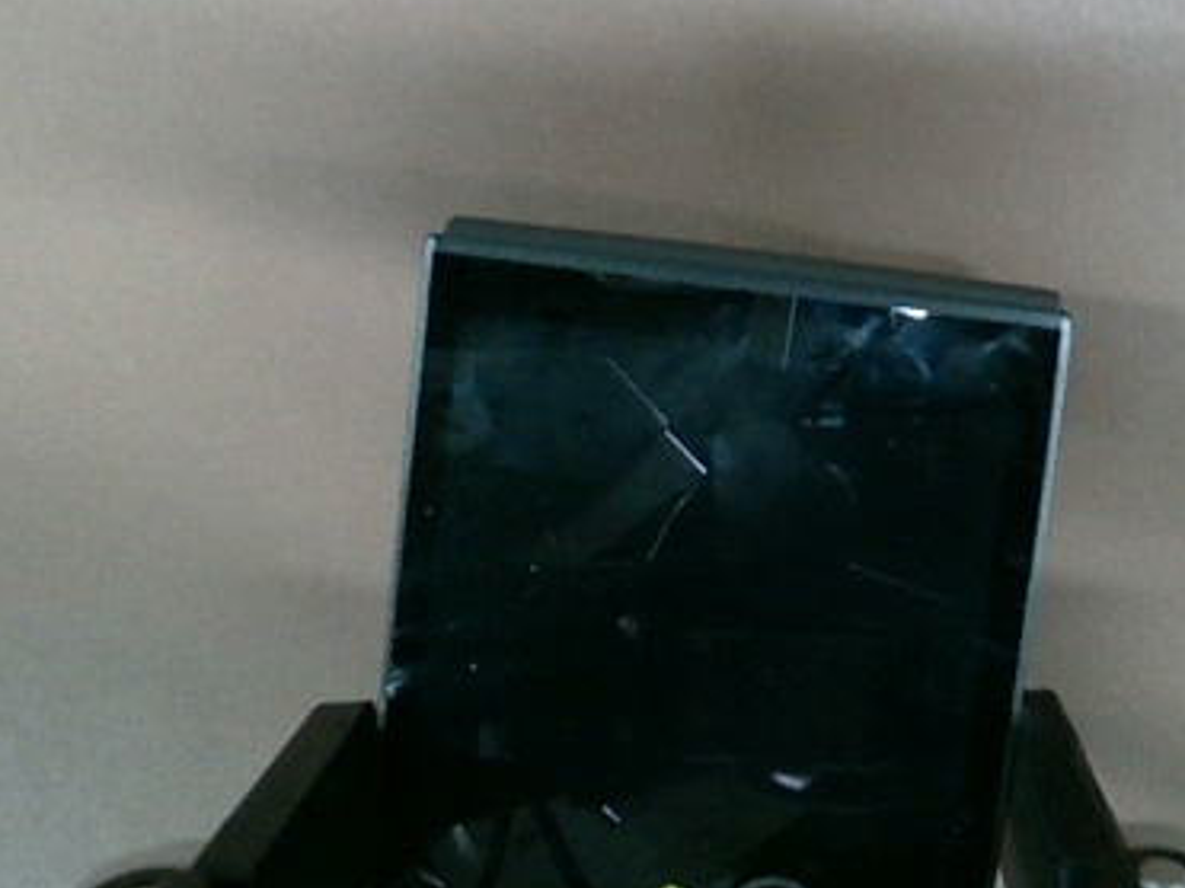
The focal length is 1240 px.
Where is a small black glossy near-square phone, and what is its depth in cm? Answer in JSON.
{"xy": [729, 490], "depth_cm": 13.4}
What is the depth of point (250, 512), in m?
0.189
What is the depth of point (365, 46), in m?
0.170
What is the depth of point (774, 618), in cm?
13.4
